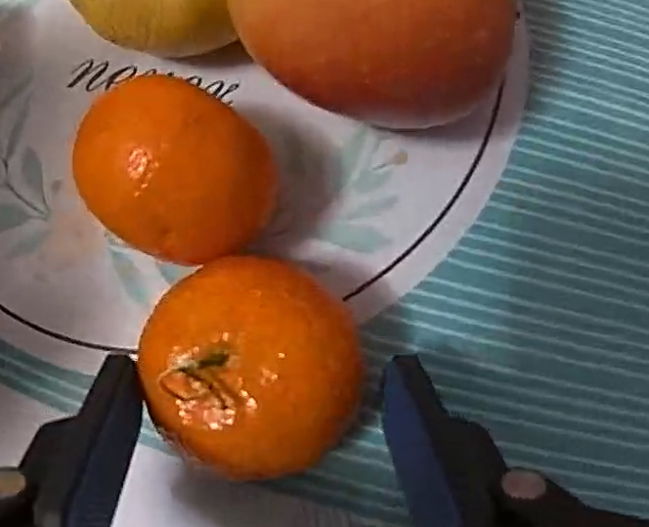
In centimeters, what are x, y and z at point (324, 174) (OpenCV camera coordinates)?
(0.0, -2.2, 15.0)

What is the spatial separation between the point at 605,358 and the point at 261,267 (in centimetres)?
8.6

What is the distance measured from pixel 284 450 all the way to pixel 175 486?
1.66 inches

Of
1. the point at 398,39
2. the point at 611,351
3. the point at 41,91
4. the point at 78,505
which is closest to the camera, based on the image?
the point at 78,505

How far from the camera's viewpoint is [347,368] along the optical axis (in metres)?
0.111

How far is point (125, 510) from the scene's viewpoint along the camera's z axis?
13.0 cm

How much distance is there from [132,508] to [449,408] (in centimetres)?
7.8

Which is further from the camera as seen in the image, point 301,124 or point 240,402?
point 301,124

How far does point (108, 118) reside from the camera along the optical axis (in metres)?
0.113

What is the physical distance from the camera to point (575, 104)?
0.495ft

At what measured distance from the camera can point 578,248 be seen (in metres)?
0.141

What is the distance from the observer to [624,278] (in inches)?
5.44

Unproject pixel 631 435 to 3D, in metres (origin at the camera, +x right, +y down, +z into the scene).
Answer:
(0.076, 0.043, 0.128)

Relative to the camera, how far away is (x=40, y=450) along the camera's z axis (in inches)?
3.33

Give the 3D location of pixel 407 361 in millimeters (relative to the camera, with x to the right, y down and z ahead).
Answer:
(16, 19, 116)

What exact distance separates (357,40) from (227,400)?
0.069 m

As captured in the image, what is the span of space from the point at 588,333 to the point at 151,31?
0.421 feet

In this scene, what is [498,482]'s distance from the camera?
8.2cm

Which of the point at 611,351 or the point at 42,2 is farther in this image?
the point at 42,2

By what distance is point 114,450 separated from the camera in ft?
0.319

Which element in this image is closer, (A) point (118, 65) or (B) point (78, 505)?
(B) point (78, 505)

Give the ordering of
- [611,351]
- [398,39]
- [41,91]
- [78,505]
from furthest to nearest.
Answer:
[41,91] → [611,351] → [398,39] → [78,505]

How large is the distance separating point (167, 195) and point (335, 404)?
51 millimetres
